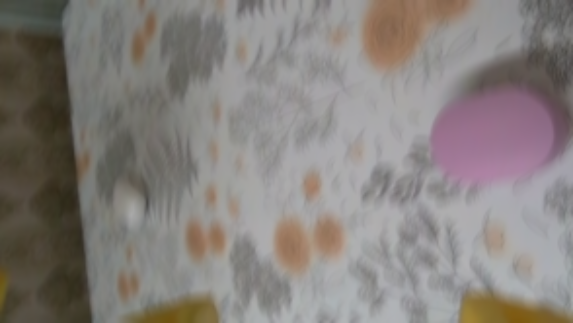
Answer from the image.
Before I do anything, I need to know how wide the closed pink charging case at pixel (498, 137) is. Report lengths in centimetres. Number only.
4.1

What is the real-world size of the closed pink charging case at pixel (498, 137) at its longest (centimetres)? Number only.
6.1

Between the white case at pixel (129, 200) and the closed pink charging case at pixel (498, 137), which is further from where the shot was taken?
white case

